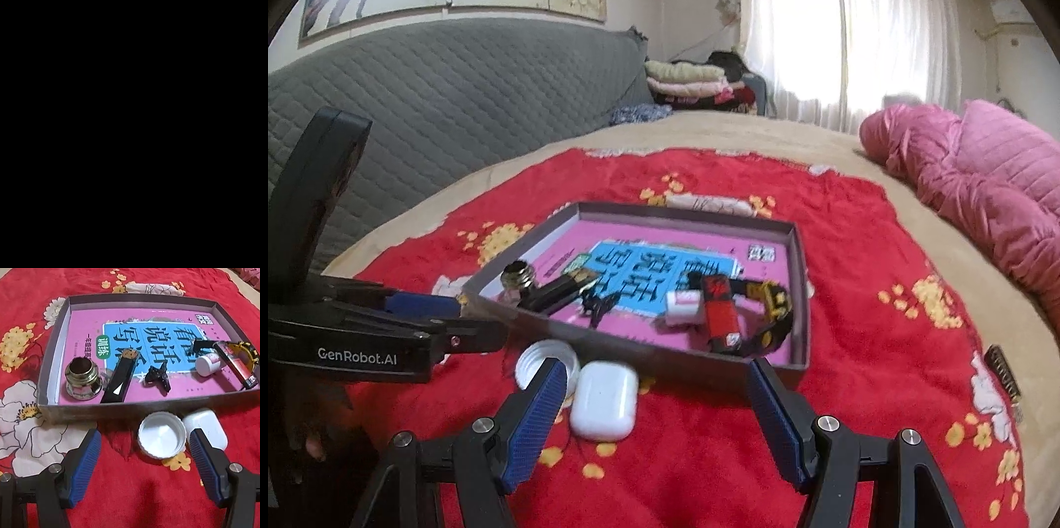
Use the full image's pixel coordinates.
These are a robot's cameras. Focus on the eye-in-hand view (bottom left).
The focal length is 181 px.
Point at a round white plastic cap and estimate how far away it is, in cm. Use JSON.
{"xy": [162, 439], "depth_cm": 18.6}
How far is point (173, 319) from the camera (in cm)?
31.7
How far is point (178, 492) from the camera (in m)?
0.154
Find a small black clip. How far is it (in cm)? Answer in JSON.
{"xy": [158, 378], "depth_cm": 21.2}
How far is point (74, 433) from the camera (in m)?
0.176
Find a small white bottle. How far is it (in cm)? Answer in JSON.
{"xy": [206, 363], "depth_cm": 22.1}
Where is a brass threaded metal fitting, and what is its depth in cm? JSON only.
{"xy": [82, 380], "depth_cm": 17.7}
